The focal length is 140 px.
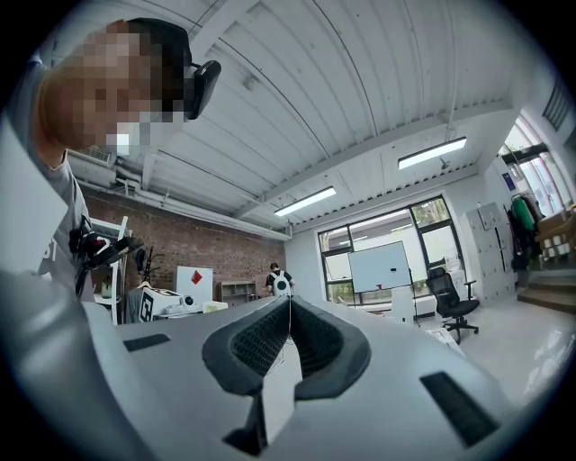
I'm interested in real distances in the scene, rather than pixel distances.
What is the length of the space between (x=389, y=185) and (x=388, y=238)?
1.323 m

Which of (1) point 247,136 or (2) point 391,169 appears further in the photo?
(2) point 391,169

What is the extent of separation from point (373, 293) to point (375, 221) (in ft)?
5.989

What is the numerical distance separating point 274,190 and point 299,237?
2163 millimetres

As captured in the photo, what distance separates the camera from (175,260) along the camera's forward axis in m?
1.891

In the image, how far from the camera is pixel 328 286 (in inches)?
142.25

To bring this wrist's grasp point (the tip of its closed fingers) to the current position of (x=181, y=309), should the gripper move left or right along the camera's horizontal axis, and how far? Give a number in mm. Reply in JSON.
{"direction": "left", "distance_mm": 186}

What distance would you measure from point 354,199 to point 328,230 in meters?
1.291

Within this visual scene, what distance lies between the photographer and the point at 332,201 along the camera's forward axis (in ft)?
9.974

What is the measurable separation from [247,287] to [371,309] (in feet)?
9.245

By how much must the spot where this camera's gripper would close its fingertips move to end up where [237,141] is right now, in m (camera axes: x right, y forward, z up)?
(-0.632, 1.348, 1.139)

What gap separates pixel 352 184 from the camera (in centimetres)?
244.5

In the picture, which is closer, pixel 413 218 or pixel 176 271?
pixel 176 271

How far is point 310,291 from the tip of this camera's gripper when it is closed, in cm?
392.4

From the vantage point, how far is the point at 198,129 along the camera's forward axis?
117.9cm

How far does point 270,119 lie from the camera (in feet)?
4.061

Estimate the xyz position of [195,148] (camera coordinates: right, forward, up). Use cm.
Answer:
(-120.6, 140.5, 105.6)

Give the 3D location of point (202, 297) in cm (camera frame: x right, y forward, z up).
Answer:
(-122.0, 160.8, -95.9)

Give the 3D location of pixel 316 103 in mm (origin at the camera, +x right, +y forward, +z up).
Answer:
(284, 1093, 1296)

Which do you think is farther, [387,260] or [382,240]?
[382,240]

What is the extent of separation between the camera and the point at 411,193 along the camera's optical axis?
2442 mm

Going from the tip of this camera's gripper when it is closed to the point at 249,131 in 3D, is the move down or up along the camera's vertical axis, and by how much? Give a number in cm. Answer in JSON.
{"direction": "up", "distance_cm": 119.1}

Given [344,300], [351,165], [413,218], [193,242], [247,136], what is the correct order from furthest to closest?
1. [344,300]
2. [413,218]
3. [193,242]
4. [351,165]
5. [247,136]

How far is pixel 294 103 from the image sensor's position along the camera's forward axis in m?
1.093

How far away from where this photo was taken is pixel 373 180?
7.694 feet

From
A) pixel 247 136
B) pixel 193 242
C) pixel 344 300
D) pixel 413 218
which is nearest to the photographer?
pixel 247 136

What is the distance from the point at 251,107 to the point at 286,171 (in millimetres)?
1079
